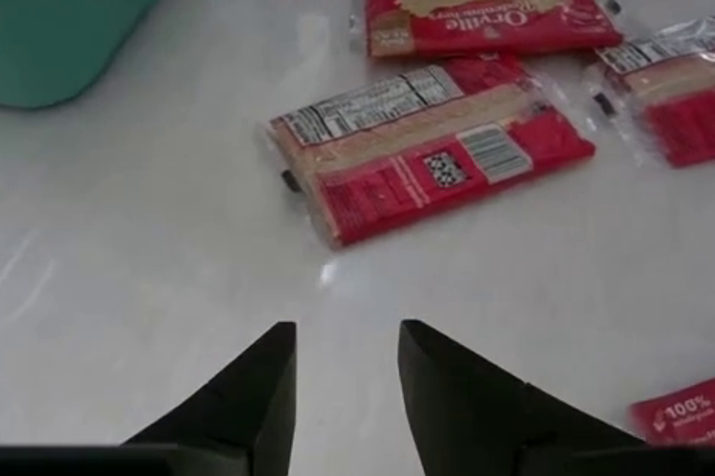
The estimated length of the red popcorn bag seen at [421, 142] is 15.8 cm.
